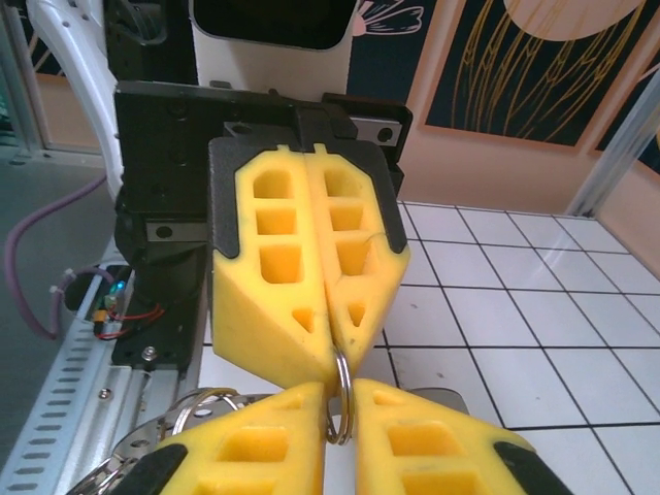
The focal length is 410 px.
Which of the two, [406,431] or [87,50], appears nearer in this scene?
[406,431]

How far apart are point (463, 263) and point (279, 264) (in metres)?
0.543

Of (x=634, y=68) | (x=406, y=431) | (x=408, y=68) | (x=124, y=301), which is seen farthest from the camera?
(x=634, y=68)

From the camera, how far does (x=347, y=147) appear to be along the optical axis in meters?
0.122

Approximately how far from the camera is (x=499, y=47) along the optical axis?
63.5cm

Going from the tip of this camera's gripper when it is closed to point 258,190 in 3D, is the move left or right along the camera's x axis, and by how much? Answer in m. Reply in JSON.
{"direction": "left", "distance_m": 0.021}

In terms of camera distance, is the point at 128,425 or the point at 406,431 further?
the point at 128,425

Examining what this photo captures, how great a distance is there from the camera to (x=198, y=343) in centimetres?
41.5

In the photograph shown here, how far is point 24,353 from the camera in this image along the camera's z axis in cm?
37.3

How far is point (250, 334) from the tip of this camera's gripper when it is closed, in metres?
0.026

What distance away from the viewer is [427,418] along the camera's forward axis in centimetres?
7.1

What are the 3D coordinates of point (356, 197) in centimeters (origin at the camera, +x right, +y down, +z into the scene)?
(0.8, -1.5, 11.6)

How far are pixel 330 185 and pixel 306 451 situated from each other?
0.242 ft

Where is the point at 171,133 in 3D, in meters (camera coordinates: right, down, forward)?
(-0.048, -0.036, 0.124)

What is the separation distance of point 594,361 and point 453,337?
0.591ft

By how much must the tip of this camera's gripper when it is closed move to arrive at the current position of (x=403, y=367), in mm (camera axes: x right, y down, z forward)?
(78, 90, 344)

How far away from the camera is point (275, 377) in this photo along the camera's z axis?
0.324 ft

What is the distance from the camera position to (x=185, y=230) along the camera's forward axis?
0.510 ft

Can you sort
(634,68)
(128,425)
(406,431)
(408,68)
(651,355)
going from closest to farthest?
(406,431) < (128,425) < (651,355) < (408,68) < (634,68)

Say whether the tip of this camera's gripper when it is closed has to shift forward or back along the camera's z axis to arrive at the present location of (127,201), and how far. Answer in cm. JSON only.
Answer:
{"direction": "forward", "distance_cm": 4.3}

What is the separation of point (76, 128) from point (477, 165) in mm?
687

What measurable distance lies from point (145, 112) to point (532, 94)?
733 millimetres

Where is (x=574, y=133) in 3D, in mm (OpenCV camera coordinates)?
(453, -219, 746)

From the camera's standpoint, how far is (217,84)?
0.139 metres

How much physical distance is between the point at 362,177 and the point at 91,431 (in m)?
0.341

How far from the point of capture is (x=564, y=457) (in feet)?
1.275

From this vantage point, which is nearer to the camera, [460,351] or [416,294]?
[460,351]
